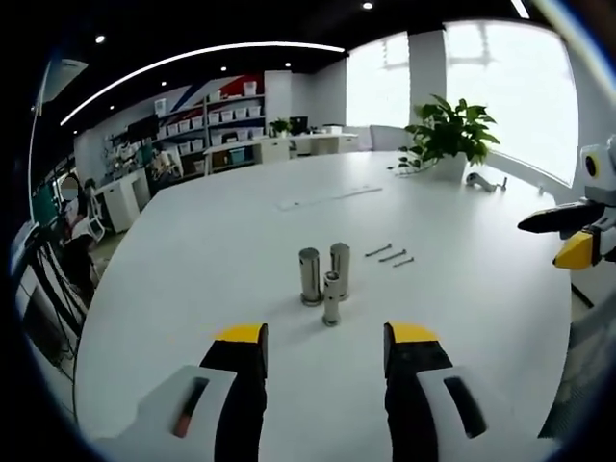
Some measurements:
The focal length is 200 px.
Query: Estimate depth: the surface at (302,307).
1. 213 mm
2. 106 mm
Result: 1.
Query: depth of the cotter pins located at (398,254)
1. 176 mm
2. 466 mm
3. 286 mm
Result: 3.
Query: Tell me if the surface at (386,226) is beyond 200 mm from the camera.
1. Yes
2. No
Result: 1.
Query: What's the depth of the surface at (179,247) in this frame?
1. 623 mm
2. 315 mm
Result: 2.
Query: Guess how far the surface at (186,89) is from the lens.
1. 3285 mm
2. 2064 mm
Result: 1.
Query: Where along the depth axis is the surface at (231,113), counting from the camera?
1. 5681 mm
2. 3835 mm
3. 2588 mm
Result: 2.
Query: Work out how far the surface at (475,194) is from the camera's viewpoint.
1. 554 mm
2. 360 mm
Result: 1.
